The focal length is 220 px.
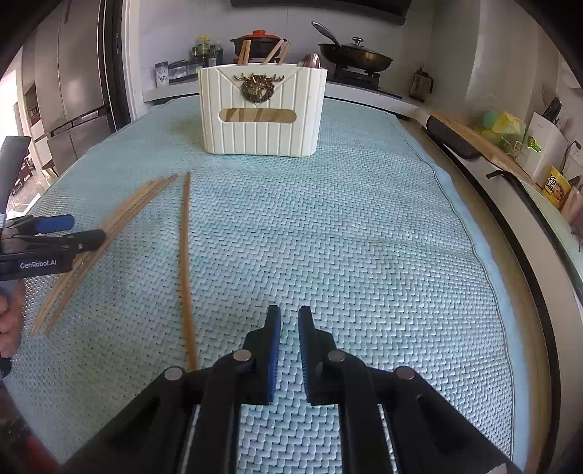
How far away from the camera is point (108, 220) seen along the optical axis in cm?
18.6

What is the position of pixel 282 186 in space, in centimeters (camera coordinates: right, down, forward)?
(-0.6, -6.8, 22.7)

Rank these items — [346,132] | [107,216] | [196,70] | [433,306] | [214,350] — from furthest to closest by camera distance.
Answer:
[196,70] > [346,132] > [107,216] > [433,306] > [214,350]

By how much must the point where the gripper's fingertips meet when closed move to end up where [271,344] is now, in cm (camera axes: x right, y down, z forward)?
(-0.7, -0.1, -4.7)

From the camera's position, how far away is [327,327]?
13.7 cm

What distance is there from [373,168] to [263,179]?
16.3cm

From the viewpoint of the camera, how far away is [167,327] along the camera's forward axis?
12.6cm

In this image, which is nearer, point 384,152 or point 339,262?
point 339,262

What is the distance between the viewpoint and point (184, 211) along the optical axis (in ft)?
0.651

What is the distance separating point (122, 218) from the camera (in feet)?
0.616

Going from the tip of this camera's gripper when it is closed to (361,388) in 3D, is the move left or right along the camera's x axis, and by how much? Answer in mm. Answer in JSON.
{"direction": "right", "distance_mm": 21}

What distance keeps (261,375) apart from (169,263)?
0.423 feet

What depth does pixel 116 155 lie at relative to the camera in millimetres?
298

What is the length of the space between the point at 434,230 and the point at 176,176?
12.19 inches

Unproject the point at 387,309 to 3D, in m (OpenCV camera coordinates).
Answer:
(0.072, 0.041, 0.147)

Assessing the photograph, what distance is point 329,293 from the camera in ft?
0.504

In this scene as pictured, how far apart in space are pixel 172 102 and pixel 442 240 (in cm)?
83.7

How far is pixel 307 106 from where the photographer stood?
8.91 inches

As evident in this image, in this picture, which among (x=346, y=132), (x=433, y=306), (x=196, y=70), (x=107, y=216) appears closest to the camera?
(x=433, y=306)

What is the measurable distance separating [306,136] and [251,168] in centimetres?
8.4

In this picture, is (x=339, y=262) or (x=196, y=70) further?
(x=196, y=70)

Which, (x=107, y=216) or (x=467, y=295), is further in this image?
(x=107, y=216)

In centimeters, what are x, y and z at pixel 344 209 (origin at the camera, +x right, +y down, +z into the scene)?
(5.6, -4.3, 21.6)

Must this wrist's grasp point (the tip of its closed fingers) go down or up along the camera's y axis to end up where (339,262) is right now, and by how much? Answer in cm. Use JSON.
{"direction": "up", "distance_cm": 2.9}

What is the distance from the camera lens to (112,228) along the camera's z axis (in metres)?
0.178

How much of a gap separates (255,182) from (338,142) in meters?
0.193

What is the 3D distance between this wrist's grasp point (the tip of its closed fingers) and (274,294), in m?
0.025
